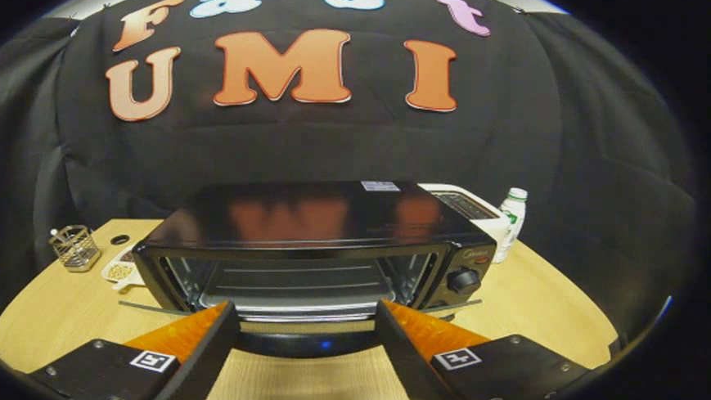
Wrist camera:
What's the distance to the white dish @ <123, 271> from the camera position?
Approximately 14.8in
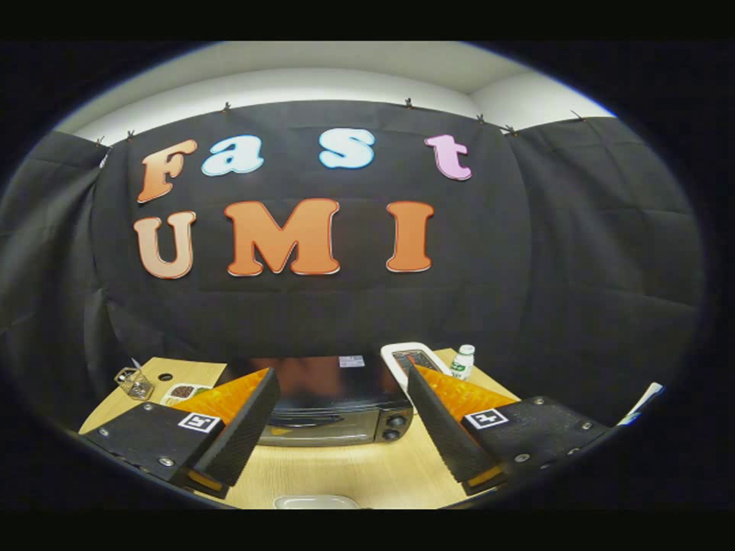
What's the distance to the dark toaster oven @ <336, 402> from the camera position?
Approximately 16.0in
